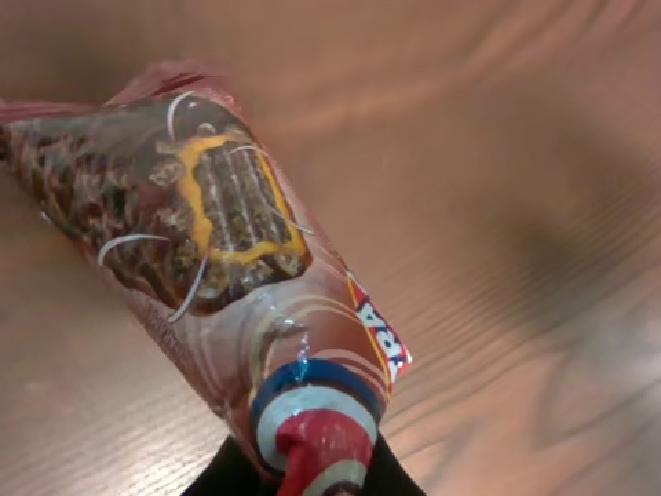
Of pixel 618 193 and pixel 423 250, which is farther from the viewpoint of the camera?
pixel 618 193

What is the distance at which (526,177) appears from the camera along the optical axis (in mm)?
287

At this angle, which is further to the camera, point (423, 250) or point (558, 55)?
point (558, 55)

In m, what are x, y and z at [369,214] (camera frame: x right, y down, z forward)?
(0.021, -0.018, 0.244)

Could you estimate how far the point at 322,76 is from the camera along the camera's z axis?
24.2 centimetres

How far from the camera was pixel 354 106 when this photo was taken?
0.248 m

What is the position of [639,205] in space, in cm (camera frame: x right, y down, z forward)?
(21.2, -2.9, 32.1)

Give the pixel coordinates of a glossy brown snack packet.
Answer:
(200,234)

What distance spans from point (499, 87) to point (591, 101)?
77mm

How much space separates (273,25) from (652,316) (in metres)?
0.306

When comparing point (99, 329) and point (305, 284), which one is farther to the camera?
point (99, 329)

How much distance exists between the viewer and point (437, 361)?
0.251m

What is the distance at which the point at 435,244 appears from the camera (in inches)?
10.14

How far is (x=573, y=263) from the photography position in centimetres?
29.4

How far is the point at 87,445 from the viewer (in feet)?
0.605

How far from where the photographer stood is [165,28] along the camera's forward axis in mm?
214

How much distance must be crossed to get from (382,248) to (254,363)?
174mm

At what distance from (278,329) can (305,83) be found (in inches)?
7.42
